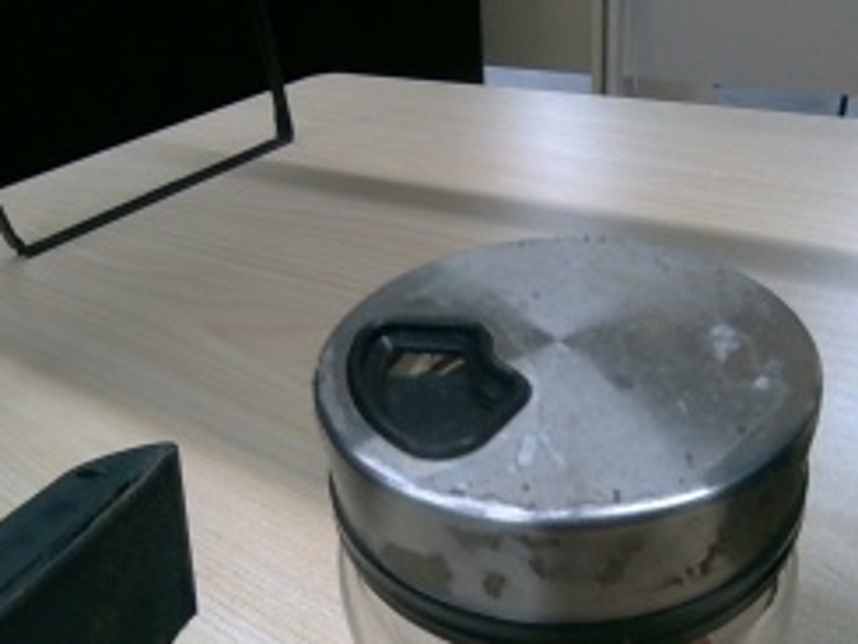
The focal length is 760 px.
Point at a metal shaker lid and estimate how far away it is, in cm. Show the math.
Pixel: (572, 379)
Opposite edges: (330, 449), (807, 449)
Span in pixels = 807 - 330 = 477 px
True span ~ 4.6 cm
Depth = focal length * true span / span in pixels = 760 * 4.6 / 477 = 7.3 cm
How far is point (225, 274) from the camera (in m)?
0.36
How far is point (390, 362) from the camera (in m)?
0.09
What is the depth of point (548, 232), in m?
0.37
